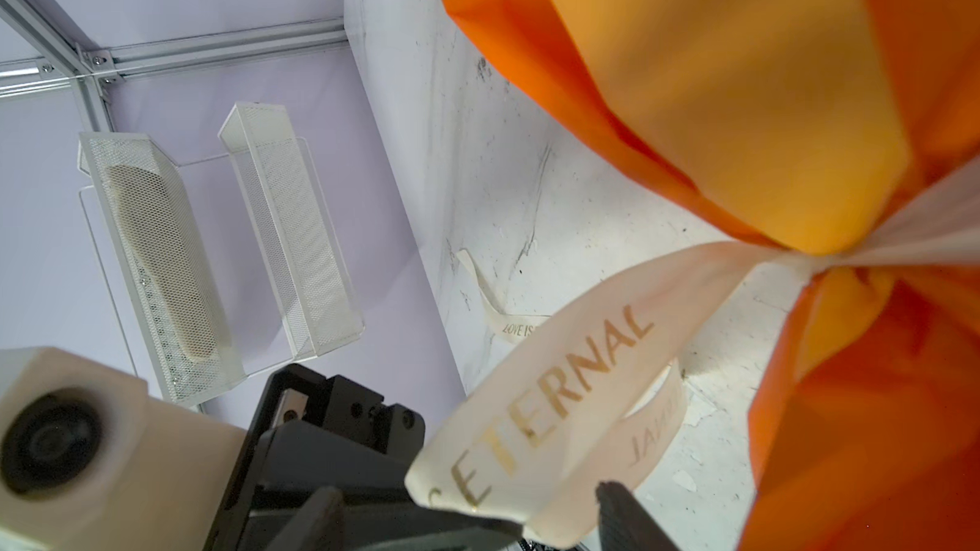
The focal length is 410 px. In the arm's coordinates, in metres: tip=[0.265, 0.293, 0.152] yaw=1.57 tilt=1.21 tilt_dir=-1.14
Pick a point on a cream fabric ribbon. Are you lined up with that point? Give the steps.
Cream fabric ribbon: at (548, 432)
Where the gripper would land if lowered straight down: (851, 306)
Gap right in the picture ~ -0.003 m
Gap up in the picture ~ 0.012 m (measured parallel to the ground, though from here the point appears below the landing spot)
Picture right, in the arm's axes = (cos(yaw), sin(yaw)) = (cos(1.57), sin(1.57)) = (0.001, 1.000)
Picture up, in the arm's axes = (-sin(yaw), cos(yaw)) = (-1.000, 0.001)
Move = gap right * picture right + gap up * picture up = -0.003 * (0.001, 1.000) + 0.012 * (-1.000, 0.001) = (-0.012, -0.003) m
New position = tip + move = (0.265, 0.293) + (-0.012, -0.003) = (0.253, 0.290) m
Length of the move = sqrt((-0.012)**2 + (-0.003)**2) = 0.012 m
Lined up (within 0.02 m)? 0.012 < 0.02, so yes
